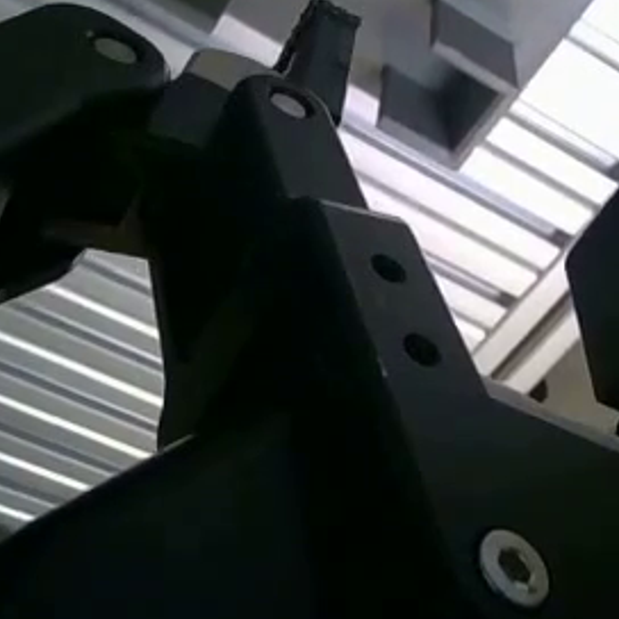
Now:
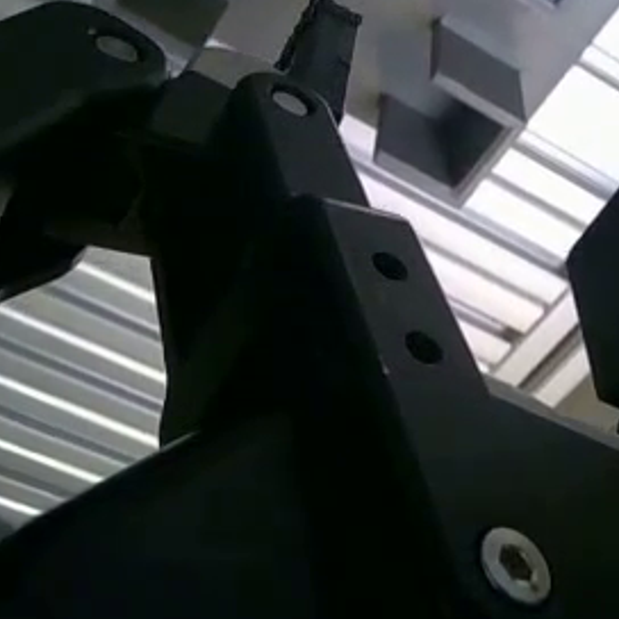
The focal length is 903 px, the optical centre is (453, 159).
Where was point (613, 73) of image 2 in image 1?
[601, 47]
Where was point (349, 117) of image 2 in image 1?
[353, 88]
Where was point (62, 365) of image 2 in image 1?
[80, 327]
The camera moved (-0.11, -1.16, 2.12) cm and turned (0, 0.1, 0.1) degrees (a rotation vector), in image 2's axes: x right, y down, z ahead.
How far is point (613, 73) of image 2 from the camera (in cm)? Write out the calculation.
Match in image 1: (601, 47)
Lens distortion: small
With the camera's turn undone = (601, 47) rotated by (0, -0.1, -0.1) degrees = (599, 47)
Disparity in y = 47 - 73 = -26 px
Pixels from centre = 47 - 159 = -112 px
Depth = (focal length * move down - pixels from centre * move ahead) / disparity = (903 * (-1.16) - (-112) * 2.12) / (-26) = (-1047.48 - (-237.44)) / (-26) = -810.04 / (-26) = 31.2 cm
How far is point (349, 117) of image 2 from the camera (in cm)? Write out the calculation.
Match in image 1: (353, 88)
Lens distortion: small
With the camera's turn undone = (353, 88) rotated by (0, -0.1, -0.1) degrees = (351, 88)
Disparity in y = 88 - 117 = -29 px
Pixels from centre = 88 - 159 = -71 px
Depth = (focal length * move down - pixels from centre * move ahead) / disparity = (903 * (-1.16) - (-71) * 2.12) / (-29) = (-1047.48 - (-150.52)) / (-29) = -896.96 / (-29) = 30.9 cm
